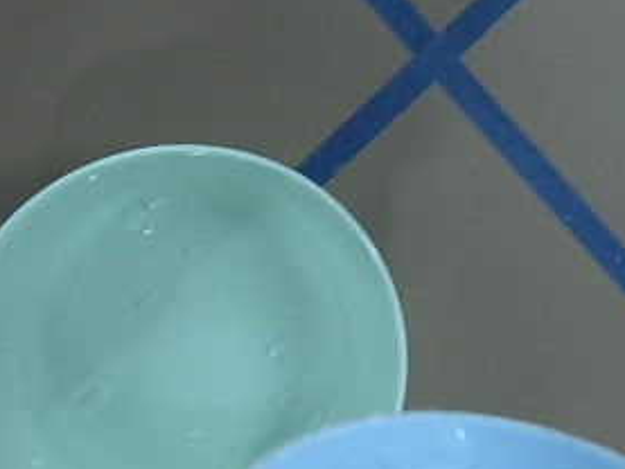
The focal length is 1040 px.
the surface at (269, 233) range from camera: 31.4 centimetres.
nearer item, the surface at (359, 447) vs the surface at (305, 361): The surface at (359, 447).
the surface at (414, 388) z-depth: 33.3 centimetres.
